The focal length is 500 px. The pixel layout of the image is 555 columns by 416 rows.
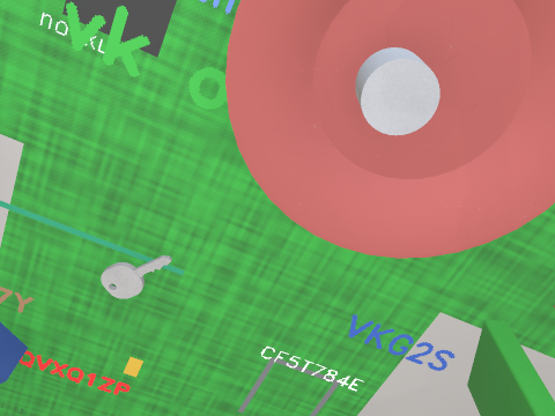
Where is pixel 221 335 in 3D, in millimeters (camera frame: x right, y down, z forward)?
(-31, 70, 276)

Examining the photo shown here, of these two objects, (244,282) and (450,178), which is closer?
(450,178)

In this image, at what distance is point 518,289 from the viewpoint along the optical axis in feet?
0.83

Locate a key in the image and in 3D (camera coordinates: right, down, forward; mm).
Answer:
(130, 276), at (-75, 35, 255)

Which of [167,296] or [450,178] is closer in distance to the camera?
[450,178]

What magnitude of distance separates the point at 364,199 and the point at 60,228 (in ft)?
0.48

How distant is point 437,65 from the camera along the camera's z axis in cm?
19.8

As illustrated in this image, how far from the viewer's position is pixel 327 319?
0.878ft

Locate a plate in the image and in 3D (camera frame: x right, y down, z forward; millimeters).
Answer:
[480, 139], at (86, -29, 212)

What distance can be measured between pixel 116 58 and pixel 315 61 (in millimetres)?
81

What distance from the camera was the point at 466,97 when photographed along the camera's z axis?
0.20m

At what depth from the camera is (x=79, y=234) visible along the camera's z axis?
0.810ft

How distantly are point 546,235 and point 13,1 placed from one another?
9.97 inches

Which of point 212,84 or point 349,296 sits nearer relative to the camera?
point 212,84

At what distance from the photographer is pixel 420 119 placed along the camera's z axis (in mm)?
188

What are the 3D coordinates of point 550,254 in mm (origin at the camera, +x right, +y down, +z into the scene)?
(133, 23, 244)

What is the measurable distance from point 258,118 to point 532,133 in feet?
0.37

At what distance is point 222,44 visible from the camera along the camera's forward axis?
20.1 centimetres

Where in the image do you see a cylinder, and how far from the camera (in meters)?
[397, 91], 0.184 meters

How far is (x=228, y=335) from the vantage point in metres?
0.28
